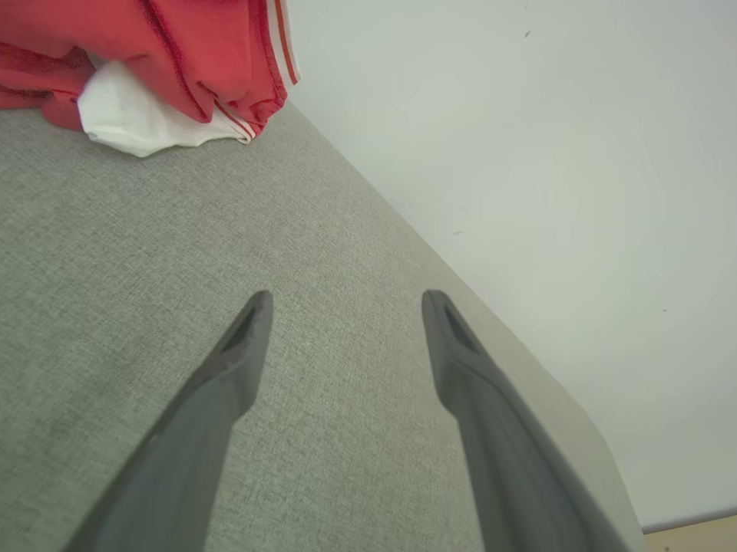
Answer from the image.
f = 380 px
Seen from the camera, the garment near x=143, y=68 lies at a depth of 170 mm.
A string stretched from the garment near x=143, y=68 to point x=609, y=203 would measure 672 mm.
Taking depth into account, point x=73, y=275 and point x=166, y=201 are 66 mm apart.
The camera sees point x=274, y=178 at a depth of 279 mm.
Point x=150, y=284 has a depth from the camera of 164 mm.
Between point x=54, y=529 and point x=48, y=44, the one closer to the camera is point x=54, y=529.
